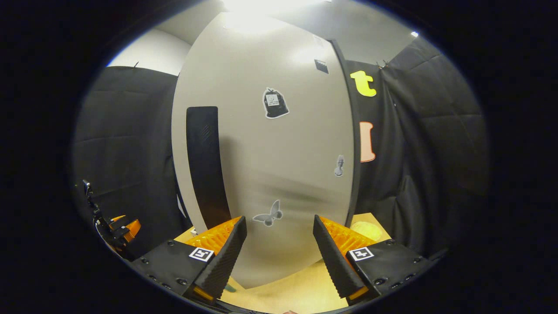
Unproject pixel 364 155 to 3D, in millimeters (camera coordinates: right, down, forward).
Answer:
(566, -36, 800)

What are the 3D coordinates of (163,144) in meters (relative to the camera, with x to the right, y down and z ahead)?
(-0.898, -0.137, 0.779)

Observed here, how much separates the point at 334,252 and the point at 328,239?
2.1cm

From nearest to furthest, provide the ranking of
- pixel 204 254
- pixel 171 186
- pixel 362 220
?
pixel 204 254
pixel 362 220
pixel 171 186

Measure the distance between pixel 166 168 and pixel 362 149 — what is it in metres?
1.412

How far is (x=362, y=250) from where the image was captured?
0.197 feet

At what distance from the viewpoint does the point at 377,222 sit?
0.569 metres

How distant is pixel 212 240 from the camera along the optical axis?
0.282 ft

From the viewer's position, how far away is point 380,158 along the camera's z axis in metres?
0.778

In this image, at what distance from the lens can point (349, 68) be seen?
2.449 feet

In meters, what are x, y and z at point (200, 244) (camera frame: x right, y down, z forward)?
(-0.061, 0.074, 0.075)

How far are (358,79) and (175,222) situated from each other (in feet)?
6.204

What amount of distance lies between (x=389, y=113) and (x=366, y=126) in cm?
25.8

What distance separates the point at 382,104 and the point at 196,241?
118.0 cm

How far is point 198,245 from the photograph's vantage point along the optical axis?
7.3 cm

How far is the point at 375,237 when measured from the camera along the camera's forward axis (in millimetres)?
365

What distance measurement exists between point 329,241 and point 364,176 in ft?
2.970

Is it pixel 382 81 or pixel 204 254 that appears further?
pixel 382 81

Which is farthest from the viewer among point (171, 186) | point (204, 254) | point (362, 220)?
point (171, 186)

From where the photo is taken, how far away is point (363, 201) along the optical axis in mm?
828

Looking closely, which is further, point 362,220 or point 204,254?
point 362,220

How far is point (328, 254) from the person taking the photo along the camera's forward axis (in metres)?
0.080

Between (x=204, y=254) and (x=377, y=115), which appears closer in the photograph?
(x=204, y=254)
